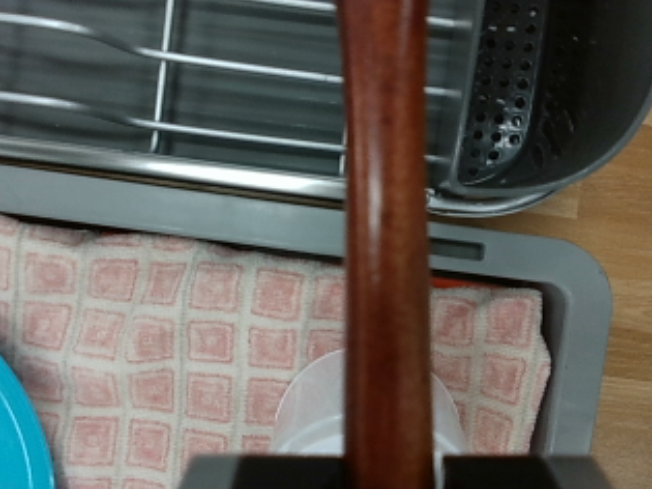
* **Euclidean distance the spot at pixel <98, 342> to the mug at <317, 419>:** 0.107 meters
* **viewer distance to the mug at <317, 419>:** 0.176 meters
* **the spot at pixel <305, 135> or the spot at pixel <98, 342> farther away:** the spot at pixel <305, 135>
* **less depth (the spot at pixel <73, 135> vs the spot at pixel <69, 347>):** the spot at pixel <69, 347>
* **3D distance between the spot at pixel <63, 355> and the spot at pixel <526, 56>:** 0.226 meters
